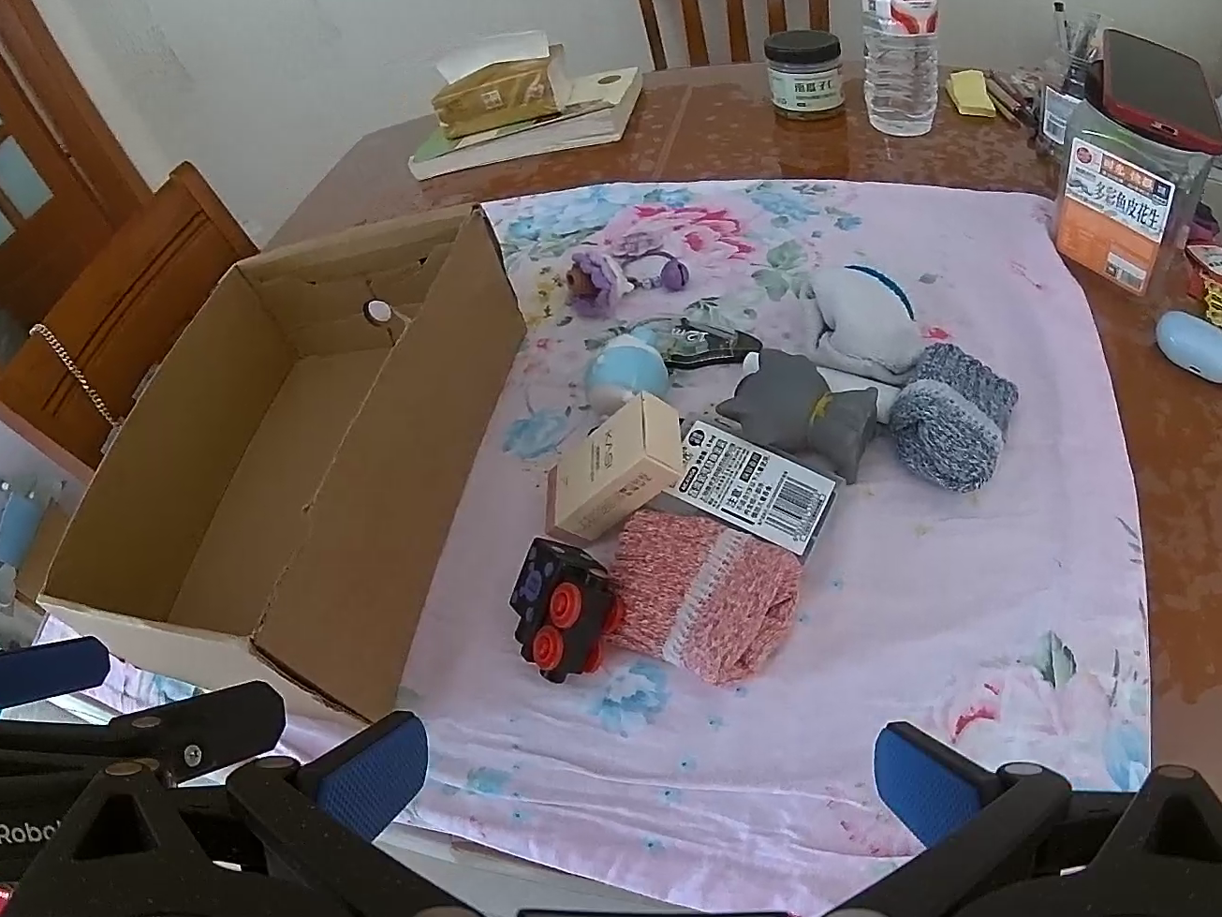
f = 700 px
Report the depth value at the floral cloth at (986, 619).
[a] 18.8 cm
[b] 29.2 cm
b
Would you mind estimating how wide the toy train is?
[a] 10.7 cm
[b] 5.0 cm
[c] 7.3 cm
b
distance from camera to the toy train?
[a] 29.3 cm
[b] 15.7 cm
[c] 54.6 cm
a
